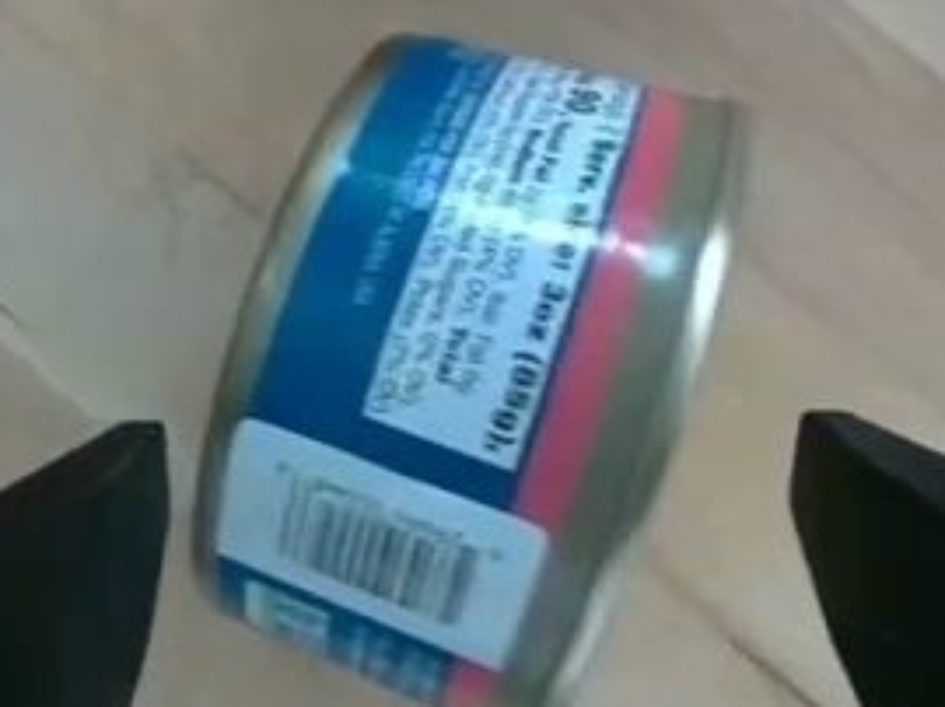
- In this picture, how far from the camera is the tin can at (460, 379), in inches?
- Roughly 4.3 inches
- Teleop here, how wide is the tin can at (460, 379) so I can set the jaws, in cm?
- Roughly 4.5 centimetres
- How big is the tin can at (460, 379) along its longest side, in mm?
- Roughly 70 millimetres
